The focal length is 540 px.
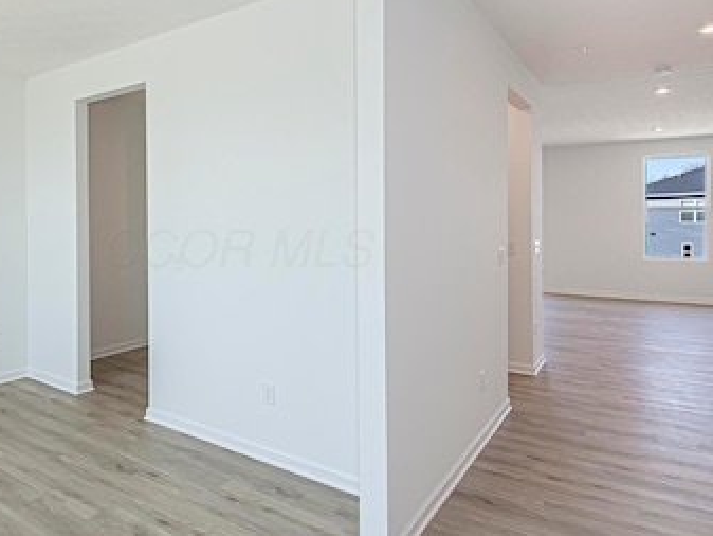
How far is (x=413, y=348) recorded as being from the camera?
254 centimetres

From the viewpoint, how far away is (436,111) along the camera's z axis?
9.04 feet

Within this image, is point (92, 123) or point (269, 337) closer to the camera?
point (269, 337)

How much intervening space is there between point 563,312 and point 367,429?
735 centimetres

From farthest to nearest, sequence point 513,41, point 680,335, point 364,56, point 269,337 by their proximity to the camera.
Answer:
point 680,335 > point 513,41 > point 269,337 > point 364,56

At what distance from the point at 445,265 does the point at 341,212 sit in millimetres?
588

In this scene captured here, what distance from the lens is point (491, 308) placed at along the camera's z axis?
3.84 meters

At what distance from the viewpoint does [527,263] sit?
5236 mm

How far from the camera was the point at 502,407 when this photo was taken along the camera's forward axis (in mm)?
4241

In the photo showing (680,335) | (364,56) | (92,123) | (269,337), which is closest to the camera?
(364,56)

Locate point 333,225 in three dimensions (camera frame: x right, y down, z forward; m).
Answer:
(-0.15, -0.23, 2.94)

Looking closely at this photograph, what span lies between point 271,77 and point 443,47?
922mm

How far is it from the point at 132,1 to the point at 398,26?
1.63 meters

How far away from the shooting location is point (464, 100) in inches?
125

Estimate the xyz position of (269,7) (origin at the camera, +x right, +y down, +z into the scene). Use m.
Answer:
(-0.51, -1.49, 3.00)

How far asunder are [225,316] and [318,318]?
68cm

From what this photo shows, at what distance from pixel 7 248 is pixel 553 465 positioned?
14.4ft

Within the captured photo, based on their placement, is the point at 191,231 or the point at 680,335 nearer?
the point at 191,231

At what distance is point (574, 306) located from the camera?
9.66 m

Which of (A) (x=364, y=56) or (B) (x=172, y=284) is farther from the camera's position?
(B) (x=172, y=284)

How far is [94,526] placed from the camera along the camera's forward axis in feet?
7.77

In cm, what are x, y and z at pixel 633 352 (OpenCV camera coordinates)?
(277, 86, 650)

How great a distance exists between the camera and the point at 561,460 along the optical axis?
140 inches
